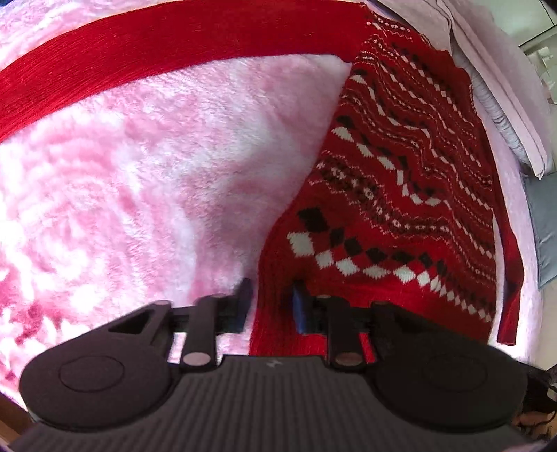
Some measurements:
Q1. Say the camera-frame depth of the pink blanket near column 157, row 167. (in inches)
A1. 6.3

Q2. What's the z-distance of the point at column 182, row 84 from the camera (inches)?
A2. 6.9

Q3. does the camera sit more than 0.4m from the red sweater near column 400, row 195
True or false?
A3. False

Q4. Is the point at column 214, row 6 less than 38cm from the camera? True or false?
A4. True

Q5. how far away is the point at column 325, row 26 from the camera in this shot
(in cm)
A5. 25.3

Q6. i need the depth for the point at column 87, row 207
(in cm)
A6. 13.7

